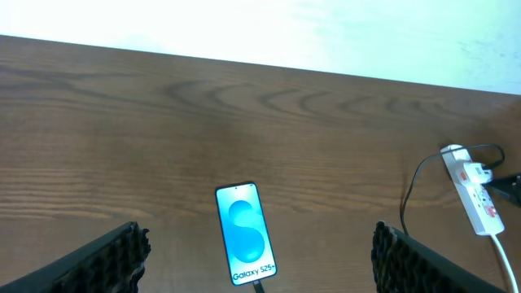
left/right + up/down from the gripper's centerline to the phone located at (248, 249)
Report lengths in cm. Digits only. Count right and up as positive.
(-2.3, -26.7)
How far forward of the tool tip is the phone located at (248, 249), along the tool axis (cm)? Digits only.
24.1
